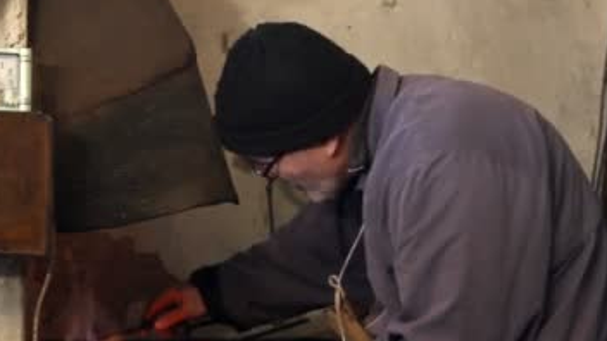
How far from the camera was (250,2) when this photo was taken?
3531 mm

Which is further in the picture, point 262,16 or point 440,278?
point 262,16

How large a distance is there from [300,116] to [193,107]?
80cm

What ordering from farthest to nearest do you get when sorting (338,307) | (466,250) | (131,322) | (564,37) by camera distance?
(564,37) → (131,322) → (338,307) → (466,250)

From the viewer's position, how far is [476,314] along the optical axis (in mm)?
2015

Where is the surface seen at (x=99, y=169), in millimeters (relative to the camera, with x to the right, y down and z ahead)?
(-416, -2, 2740)

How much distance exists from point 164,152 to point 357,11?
3.45 feet

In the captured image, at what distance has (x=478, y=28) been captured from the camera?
12.7ft

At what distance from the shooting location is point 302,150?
2205mm

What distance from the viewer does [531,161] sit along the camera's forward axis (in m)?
2.10

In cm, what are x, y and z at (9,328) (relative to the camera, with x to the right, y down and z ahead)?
(-58, 31, 264)

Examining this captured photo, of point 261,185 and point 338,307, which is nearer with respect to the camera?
point 338,307

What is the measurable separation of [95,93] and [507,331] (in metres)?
1.11

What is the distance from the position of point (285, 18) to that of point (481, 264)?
1704mm

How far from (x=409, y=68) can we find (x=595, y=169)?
720mm

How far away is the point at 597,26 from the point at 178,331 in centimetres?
170

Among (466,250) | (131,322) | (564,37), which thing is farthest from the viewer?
(564,37)

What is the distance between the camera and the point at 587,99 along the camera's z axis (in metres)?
4.06

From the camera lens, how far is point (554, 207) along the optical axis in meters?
2.16

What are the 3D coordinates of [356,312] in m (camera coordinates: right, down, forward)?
(0.10, 0.28, 2.66)

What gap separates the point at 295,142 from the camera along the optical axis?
216 cm

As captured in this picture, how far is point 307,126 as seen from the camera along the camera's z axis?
84.6 inches

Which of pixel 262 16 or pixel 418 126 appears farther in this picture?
pixel 262 16
